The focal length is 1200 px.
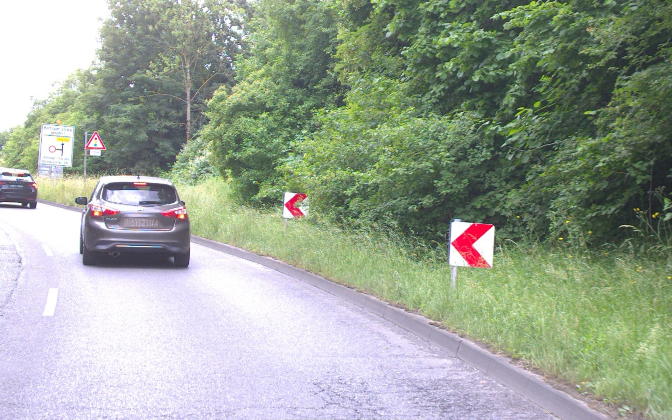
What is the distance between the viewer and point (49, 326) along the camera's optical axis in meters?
12.4

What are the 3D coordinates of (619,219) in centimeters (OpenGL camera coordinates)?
(343, -17, -1439)

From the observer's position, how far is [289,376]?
9.55 m

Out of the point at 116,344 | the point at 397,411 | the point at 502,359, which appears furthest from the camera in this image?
the point at 116,344

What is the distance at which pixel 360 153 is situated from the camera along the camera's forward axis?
20.1 metres

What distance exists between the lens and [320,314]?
14072 millimetres

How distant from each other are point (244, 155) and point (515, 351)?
23.4 metres

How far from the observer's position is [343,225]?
18613mm

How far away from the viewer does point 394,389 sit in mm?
9094

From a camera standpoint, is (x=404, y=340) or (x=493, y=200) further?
(x=493, y=200)

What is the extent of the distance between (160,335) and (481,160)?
7.17 meters

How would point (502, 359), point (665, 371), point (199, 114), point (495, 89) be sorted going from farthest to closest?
1. point (199, 114)
2. point (495, 89)
3. point (502, 359)
4. point (665, 371)

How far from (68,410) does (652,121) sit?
7203 mm

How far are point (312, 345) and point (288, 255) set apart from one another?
975cm

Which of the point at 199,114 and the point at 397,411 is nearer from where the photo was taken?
the point at 397,411

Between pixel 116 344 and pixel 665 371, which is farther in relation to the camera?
pixel 116 344

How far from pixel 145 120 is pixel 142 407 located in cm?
5894

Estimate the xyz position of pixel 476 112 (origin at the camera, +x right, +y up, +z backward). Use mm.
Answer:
(2195, 1424, -18395)

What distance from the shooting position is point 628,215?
14102 mm

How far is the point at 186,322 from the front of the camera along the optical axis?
42.6 feet

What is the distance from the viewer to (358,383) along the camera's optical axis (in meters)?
9.38

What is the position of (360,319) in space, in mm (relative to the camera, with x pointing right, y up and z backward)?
(306, -1290, -13703)

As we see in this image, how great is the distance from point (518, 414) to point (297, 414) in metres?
1.50
